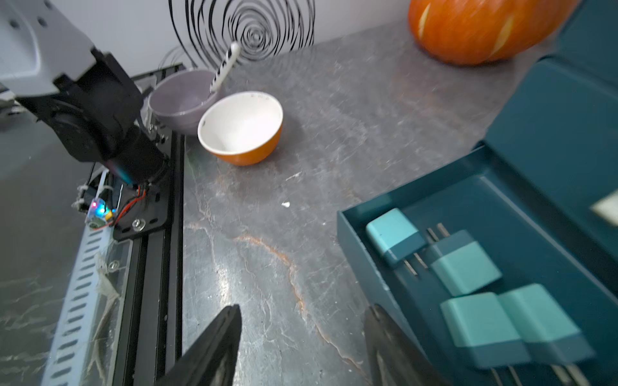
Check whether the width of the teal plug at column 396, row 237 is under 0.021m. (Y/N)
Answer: N
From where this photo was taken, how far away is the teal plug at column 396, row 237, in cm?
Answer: roughly 21cm
